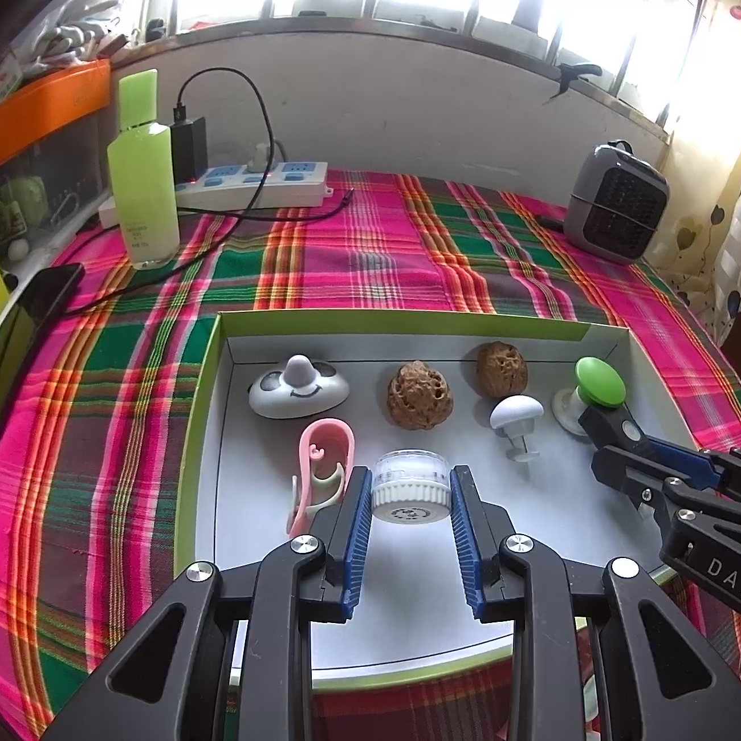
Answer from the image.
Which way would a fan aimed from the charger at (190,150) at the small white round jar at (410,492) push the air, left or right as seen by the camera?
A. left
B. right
B. right
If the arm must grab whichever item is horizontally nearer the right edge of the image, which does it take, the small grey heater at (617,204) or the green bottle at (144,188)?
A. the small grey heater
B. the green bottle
A. the small grey heater
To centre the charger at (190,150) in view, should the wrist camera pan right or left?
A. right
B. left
B. left
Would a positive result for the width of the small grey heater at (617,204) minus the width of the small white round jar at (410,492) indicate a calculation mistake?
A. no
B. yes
A. no
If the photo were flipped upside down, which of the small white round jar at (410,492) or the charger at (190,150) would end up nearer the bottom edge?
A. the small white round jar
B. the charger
B. the charger
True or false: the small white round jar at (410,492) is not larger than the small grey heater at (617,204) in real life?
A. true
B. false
A. true
